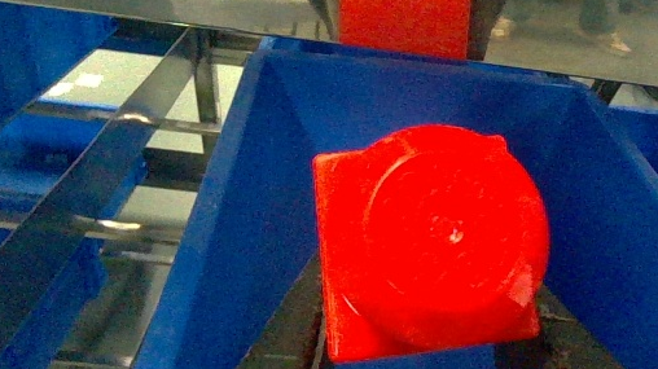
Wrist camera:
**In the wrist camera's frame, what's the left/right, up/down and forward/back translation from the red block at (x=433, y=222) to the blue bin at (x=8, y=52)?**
0.446 m left / 0.126 m up / 0.559 m forward

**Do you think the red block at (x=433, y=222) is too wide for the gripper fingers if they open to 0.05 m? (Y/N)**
N

